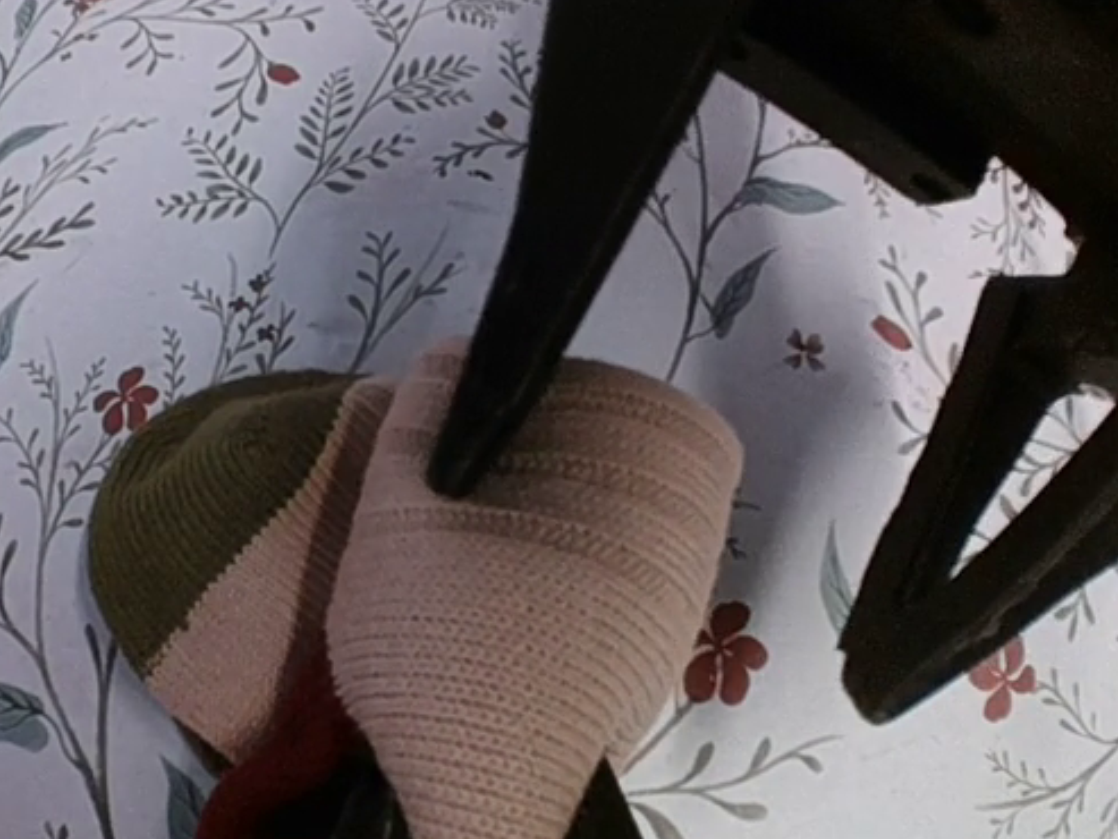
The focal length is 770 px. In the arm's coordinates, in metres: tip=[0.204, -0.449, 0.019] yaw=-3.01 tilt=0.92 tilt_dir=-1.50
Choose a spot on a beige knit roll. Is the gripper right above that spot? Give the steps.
Beige knit roll: at (515, 622)
Going straight down, the gripper lands at: (487, 785)
Offset right in the image ≈ 0.000 m
Offset up in the image ≈ 0.018 m
Image right, in the arm's axes = (cos(yaw), sin(yaw)) = (cos(-3.01), sin(-3.01)) = (-0.991, -0.131)
Image up, in the arm's axes = (-sin(yaw), cos(yaw)) = (0.131, -0.991)
Move = offset right × image right + offset up × image up = 0.000 × (-0.991, -0.131) + 0.018 × (0.131, -0.991) = (0.002, -0.018) m
Target = tip + move = (0.204, -0.449) + (0.002, -0.018) = (0.206, -0.467) m
Distance to move = √(0.002² + (-0.018)²) = 0.018 m
Lined up (within 0.02 m)? 0.018 < 0.02, so yes
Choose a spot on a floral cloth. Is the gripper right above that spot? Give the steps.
Floral cloth: at (178, 132)
Going straight down, the gripper lands at: (487, 785)
Offset right in the image ≈ -0.078 m
Offset up in the image ≈ 0.145 m
Image right, in the arm's axes = (cos(yaw), sin(yaw)) = (cos(-3.01), sin(-3.01)) = (-0.991, -0.131)
Image up, in the arm's axes = (-sin(yaw), cos(yaw)) = (0.131, -0.991)
Move = offset right × image right + offset up × image up = -0.078 × (-0.991, -0.131) + 0.145 × (0.131, -0.991) = (0.096, -0.133) m
Target = tip + move = (0.204, -0.449) + (0.096, -0.133) = (0.300, -0.582) m
Distance to move = √(0.096² + (-0.133)²) = 0.164 m
Lined up (within 0.02 m)? 0.164 ≥ 0.02, so no
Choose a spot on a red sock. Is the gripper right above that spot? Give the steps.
Red sock: at (268, 819)
Going straight down, the gripper lands at: (487, 785)
Offset right in the image ≈ -0.029 m
Offset up in the image ≈ -0.006 m
Image right, in the arm's axes = (cos(yaw), sin(yaw)) = (cos(-3.01), sin(-3.01)) = (-0.991, -0.131)
Image up, in the arm's axes = (-sin(yaw), cos(yaw)) = (0.131, -0.991)
Move = offset right × image right + offset up × image up = -0.029 × (-0.991, -0.131) + (-0.006) × (0.131, -0.991) = (0.028, 0.010) m
Target = tip + move = (0.204, -0.449) + (0.028, 0.010) = (0.232, -0.439) m
Distance to move = √(0.028² + 0.010²) = 0.030 m
Lined up (within 0.02 m)? 0.030 ≥ 0.02, so no
